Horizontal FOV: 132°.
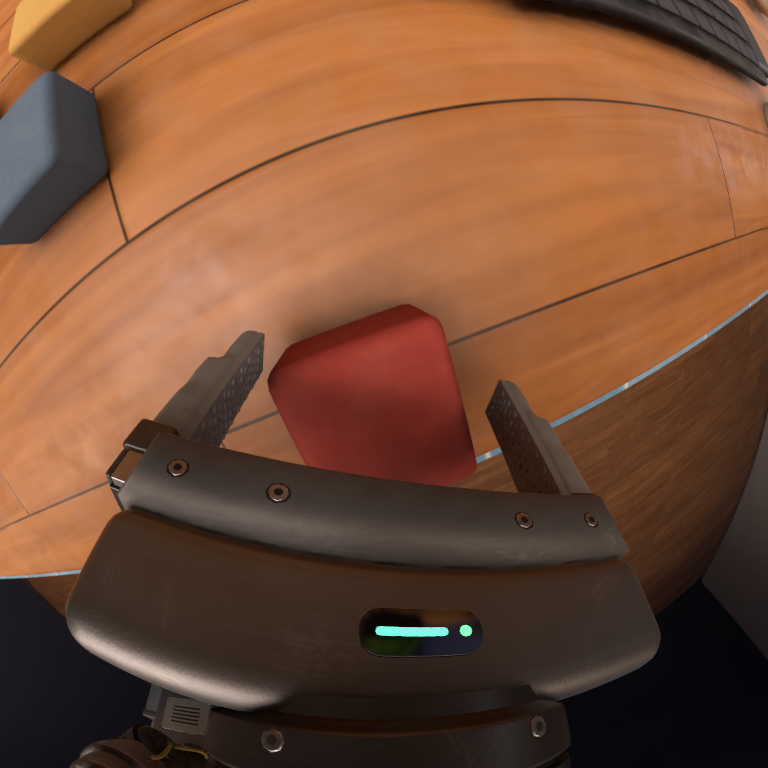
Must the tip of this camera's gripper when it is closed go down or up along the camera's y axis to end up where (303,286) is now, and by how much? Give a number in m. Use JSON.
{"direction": "up", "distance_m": 0.050}

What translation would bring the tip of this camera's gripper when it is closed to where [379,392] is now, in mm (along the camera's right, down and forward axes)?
(-1, 8, -15)

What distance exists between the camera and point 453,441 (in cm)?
15.1

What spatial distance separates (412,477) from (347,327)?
8.0 centimetres

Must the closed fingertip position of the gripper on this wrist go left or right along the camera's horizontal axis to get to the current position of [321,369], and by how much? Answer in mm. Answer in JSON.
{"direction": "left", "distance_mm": 24}

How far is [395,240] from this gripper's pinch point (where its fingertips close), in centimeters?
7.8

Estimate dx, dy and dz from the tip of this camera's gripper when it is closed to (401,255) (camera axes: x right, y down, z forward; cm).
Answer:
(1.1, -6.7, 2.4)

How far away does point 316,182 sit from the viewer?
15.7cm

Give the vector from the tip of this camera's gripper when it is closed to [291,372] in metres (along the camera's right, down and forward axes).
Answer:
(-0.037, 0.000, -0.020)

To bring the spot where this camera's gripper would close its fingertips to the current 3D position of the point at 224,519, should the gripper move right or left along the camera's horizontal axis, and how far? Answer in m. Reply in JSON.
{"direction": "left", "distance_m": 0.026}

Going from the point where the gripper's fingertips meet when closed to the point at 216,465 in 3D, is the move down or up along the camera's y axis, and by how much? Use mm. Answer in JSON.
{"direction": "down", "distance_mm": 20}

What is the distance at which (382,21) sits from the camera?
0.120 metres

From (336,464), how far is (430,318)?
0.076 metres

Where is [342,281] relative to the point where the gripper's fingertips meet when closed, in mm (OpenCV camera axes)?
(-22, -52, 25)

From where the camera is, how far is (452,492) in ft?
0.219

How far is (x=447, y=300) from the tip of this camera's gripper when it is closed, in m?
0.069

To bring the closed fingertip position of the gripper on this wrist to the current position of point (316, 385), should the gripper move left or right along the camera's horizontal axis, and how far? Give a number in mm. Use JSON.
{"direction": "left", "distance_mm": 27}

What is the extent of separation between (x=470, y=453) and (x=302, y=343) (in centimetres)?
10.1

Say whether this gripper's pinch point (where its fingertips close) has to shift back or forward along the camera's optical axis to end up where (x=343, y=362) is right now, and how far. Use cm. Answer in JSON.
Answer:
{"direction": "back", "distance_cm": 2.0}

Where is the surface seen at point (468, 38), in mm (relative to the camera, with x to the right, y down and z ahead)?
(55, -225, 129)
